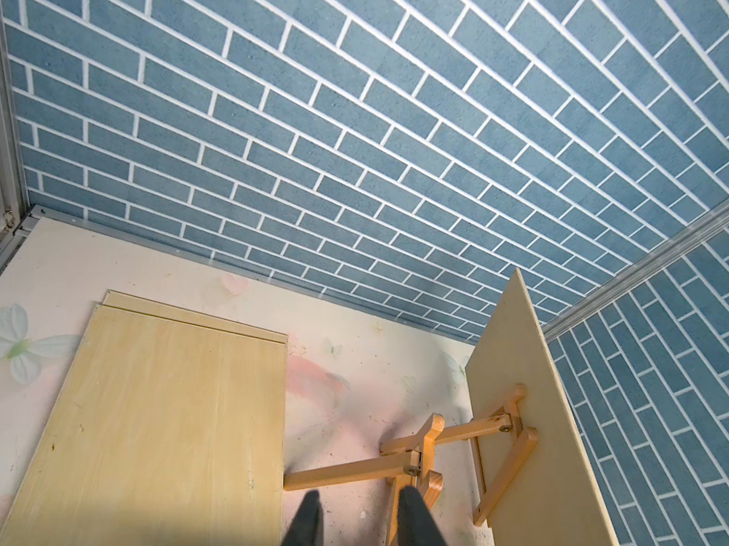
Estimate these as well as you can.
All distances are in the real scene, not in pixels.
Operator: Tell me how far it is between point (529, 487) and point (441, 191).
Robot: ~18.3 in
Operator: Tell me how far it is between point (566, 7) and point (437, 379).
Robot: ~26.5 in
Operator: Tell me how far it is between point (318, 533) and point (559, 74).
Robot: ~24.4 in
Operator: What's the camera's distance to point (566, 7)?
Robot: Around 18.4 in.
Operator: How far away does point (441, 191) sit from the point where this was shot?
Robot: I'd say 26.0 in.
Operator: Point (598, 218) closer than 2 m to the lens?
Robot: Yes.
